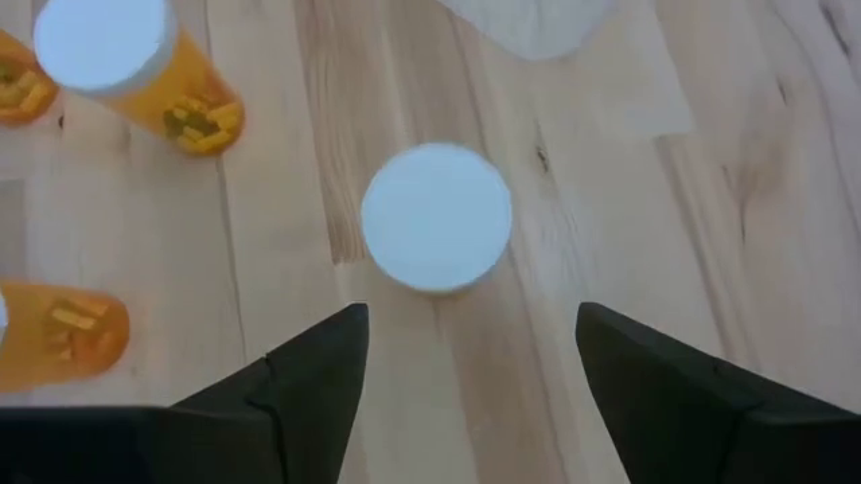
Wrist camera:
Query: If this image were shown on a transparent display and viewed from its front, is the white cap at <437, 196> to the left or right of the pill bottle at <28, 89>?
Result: right
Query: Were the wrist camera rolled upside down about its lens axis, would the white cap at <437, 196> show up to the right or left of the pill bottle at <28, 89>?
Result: left
